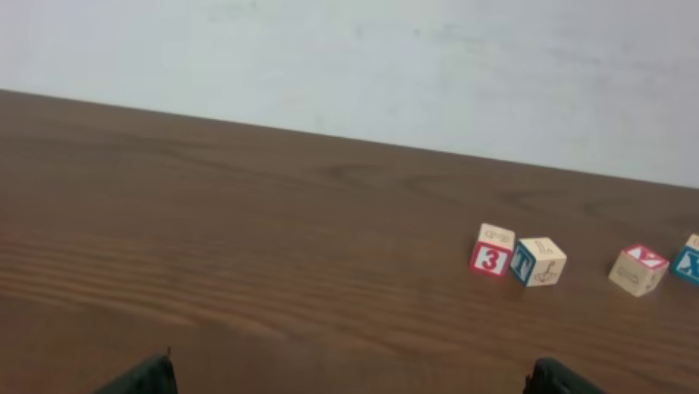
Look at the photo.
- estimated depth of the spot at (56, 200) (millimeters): 418
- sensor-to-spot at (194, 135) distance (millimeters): 562
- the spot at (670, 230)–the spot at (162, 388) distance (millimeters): 566
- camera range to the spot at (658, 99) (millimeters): 560
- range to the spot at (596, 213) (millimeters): 518
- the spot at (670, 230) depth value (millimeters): 506
